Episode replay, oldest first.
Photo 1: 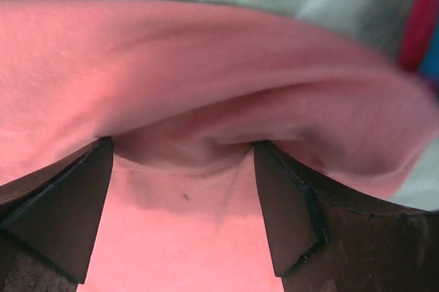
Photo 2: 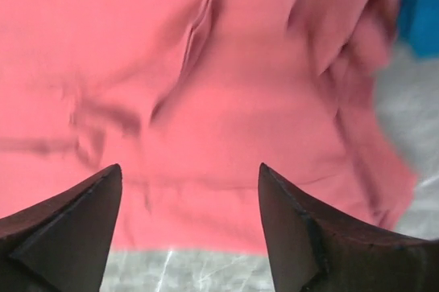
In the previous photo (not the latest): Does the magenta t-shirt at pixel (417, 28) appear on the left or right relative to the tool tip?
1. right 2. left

1

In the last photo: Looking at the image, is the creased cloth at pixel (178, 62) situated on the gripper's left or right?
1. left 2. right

1

